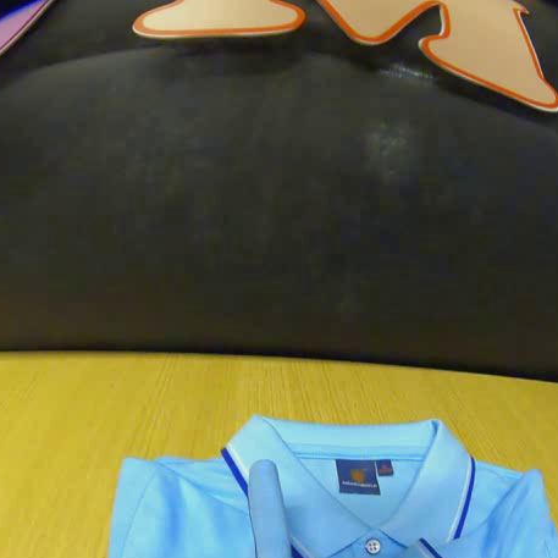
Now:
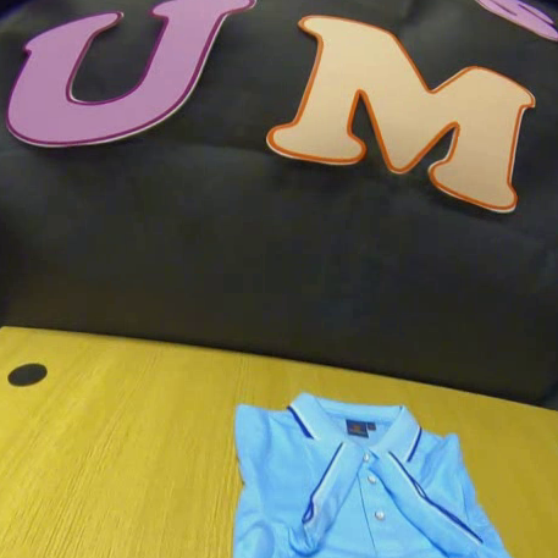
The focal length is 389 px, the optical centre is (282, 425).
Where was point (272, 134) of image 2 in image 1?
[144, 19]
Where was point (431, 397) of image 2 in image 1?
[474, 393]
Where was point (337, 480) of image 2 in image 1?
out of view
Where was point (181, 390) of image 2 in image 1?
[51, 431]
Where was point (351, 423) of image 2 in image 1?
[345, 466]
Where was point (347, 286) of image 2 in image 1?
[314, 219]
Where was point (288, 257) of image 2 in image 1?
[200, 181]
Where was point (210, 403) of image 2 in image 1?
[90, 453]
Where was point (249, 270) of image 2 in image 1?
[140, 215]
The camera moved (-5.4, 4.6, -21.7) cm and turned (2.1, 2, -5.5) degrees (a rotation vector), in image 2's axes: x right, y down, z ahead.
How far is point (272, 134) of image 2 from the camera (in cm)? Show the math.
In image 1: (144, 19)
Lens distortion: too large to triangulate
Depth by eye ~ 31.5 cm
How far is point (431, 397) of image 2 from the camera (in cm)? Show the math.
In image 1: (474, 393)
Lens distortion: too large to triangulate
Depth by eye ~ 56.1 cm
